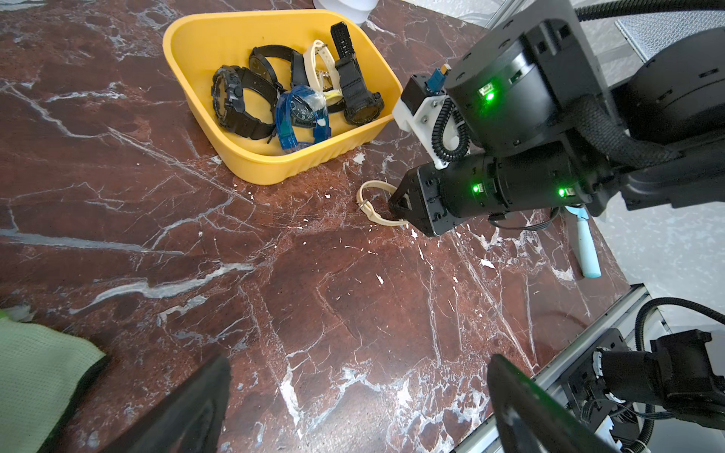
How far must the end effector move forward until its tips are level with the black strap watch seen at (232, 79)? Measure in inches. 8.6 in ahead.
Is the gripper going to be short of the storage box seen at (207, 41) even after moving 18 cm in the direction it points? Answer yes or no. Yes
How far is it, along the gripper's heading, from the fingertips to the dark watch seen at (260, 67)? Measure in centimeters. 27.7 cm.
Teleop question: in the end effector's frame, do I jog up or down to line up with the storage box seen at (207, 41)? It's up.
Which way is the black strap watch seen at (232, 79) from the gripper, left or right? I'm going with left.
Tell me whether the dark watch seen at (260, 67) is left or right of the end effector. From what I can see, left.
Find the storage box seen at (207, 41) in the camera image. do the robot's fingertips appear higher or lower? The robot's fingertips are lower in the camera image.
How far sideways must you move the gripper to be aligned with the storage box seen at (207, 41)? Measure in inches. Around 6.2 in left.
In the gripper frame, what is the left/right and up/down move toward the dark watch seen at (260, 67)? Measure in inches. Move 4.6 in left and 4.3 in up.
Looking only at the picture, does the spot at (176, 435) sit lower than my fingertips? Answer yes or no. Yes.
